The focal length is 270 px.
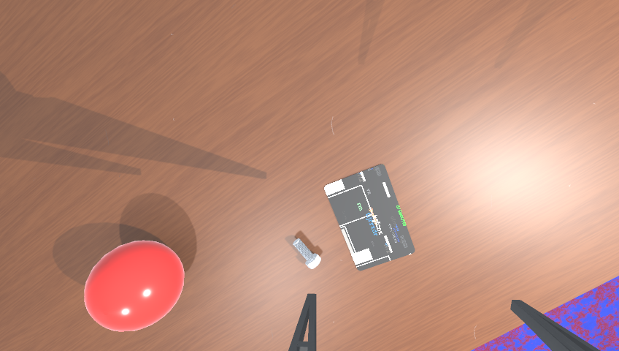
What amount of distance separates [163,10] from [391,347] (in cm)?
35.5

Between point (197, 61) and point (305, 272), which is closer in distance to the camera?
point (197, 61)

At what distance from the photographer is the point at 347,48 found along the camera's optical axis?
8.21 inches

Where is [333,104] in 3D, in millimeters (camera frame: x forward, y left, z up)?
(218, -20, 57)

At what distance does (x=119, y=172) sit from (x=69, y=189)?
2.01 inches

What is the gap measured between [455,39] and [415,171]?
0.103 metres

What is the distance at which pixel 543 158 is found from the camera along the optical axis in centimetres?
21.8

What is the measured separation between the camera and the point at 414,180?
22.7 cm

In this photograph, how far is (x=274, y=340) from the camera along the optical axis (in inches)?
10.54

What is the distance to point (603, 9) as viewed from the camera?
0.195m

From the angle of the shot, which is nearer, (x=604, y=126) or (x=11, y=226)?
(x=604, y=126)

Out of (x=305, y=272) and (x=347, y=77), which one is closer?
(x=347, y=77)

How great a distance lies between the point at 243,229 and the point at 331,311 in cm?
11.4

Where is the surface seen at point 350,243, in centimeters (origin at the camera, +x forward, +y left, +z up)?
(24.1, -3.7, -6.0)

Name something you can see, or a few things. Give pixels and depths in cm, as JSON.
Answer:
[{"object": "ball", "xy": [133, 286], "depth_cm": 19.3}, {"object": "card", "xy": [370, 217], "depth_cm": 23.5}, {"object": "bolt", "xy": [307, 254], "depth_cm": 23.6}]

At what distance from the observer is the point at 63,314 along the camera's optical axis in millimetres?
274

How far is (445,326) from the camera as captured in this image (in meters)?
0.255

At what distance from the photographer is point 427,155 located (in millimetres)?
222
